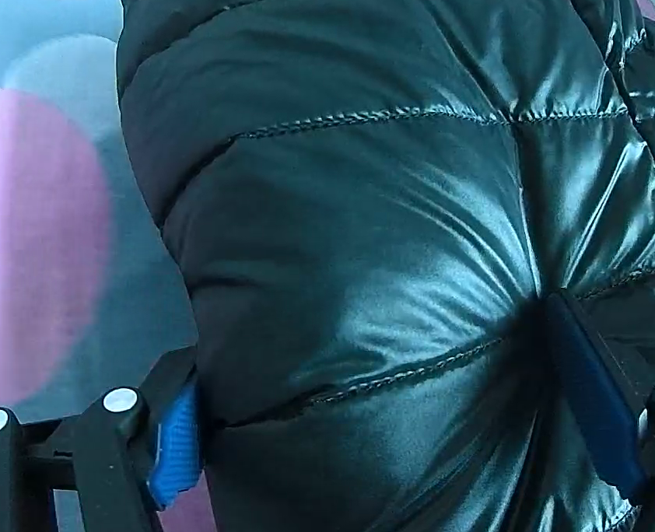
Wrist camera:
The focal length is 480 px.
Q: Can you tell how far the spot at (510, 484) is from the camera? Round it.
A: 0.09 metres.
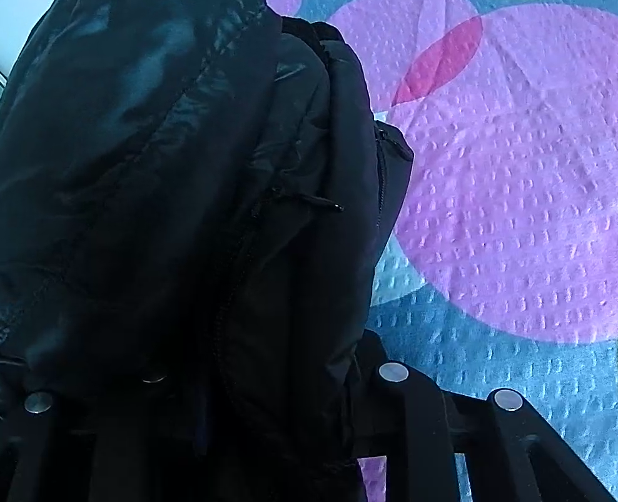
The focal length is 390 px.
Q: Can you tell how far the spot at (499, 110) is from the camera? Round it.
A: 0.14 metres.
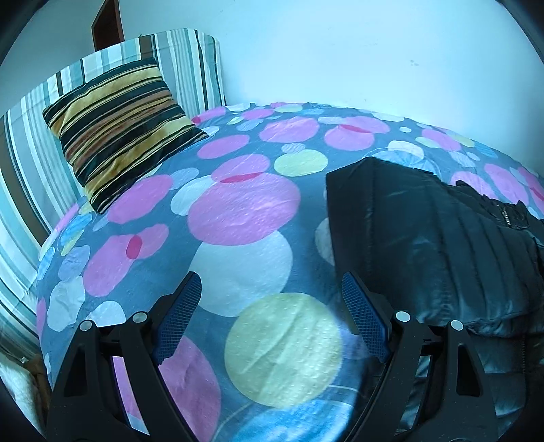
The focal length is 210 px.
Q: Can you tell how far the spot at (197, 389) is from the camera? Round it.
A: 0.13 metres.
